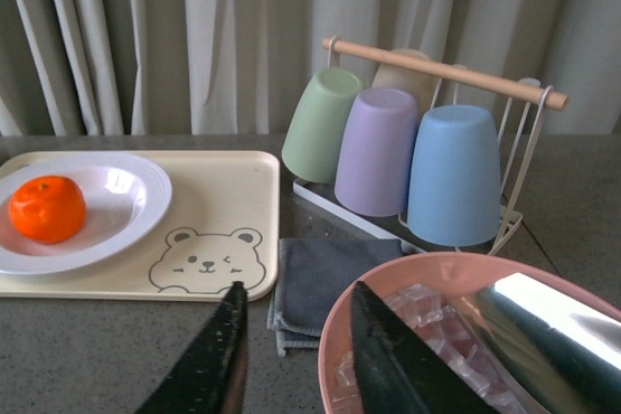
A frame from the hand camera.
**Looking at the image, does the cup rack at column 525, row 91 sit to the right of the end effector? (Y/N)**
Y

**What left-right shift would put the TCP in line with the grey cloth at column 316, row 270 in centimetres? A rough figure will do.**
right 4

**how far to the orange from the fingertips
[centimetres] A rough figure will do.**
41

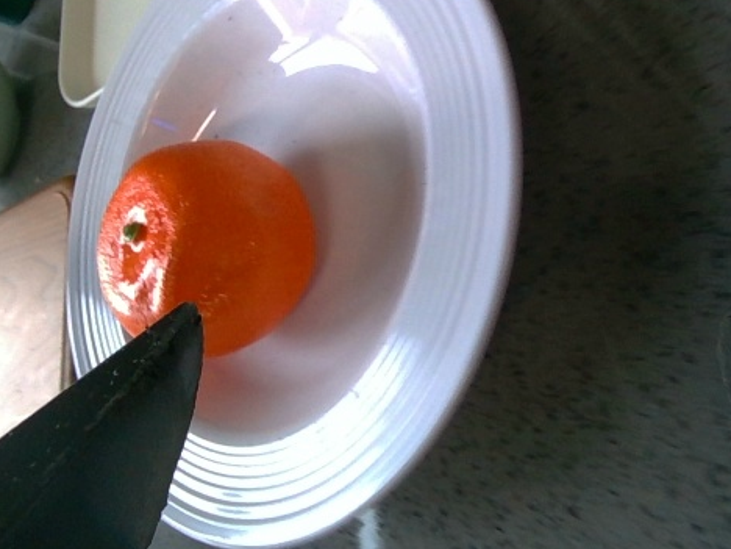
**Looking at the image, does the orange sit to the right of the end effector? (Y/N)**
N

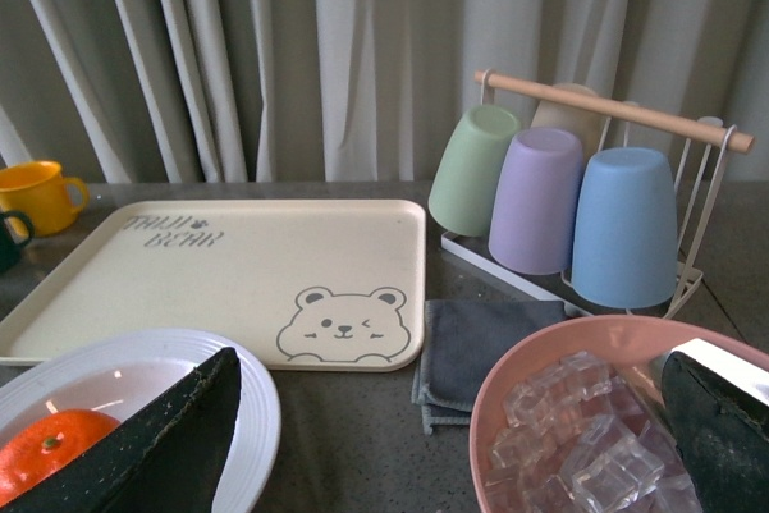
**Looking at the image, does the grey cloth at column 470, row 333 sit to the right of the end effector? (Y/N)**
Y

